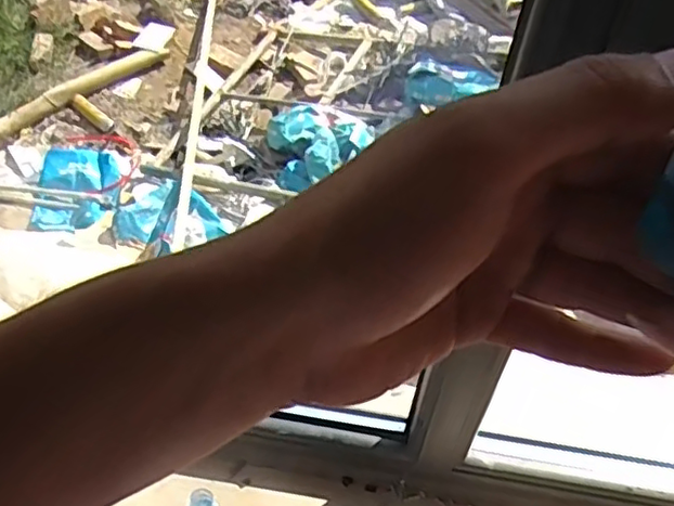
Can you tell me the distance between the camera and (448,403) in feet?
2.411

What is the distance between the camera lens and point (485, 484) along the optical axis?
2.719 ft

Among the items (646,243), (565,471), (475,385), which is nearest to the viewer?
(646,243)

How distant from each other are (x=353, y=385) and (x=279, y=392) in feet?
0.074

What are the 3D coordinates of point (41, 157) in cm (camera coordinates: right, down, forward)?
(-119.0, -37.7, 270.6)

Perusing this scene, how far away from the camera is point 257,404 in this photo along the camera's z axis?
0.677 ft

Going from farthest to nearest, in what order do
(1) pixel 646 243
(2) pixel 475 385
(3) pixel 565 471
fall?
(3) pixel 565 471, (2) pixel 475 385, (1) pixel 646 243

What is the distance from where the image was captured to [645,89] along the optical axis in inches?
6.49

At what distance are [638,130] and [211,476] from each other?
0.763 metres

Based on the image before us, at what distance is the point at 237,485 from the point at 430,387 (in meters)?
0.293

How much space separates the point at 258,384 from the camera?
0.197 metres

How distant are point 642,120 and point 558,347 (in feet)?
0.294

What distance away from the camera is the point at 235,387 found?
0.197 m

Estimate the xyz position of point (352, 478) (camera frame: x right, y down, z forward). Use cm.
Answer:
(1.9, 29.2, 85.8)

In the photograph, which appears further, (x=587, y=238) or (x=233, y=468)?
(x=233, y=468)

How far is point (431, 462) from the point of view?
0.810 metres

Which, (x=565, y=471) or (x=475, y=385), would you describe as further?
(x=565, y=471)

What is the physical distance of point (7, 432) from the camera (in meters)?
0.209

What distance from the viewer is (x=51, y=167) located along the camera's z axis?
260.7 cm

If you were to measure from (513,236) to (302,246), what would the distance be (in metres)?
0.081

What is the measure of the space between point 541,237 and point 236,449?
0.693 meters

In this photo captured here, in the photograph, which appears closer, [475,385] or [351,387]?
[351,387]

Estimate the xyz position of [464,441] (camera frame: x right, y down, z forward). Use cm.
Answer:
(14.4, 21.7, 77.6)
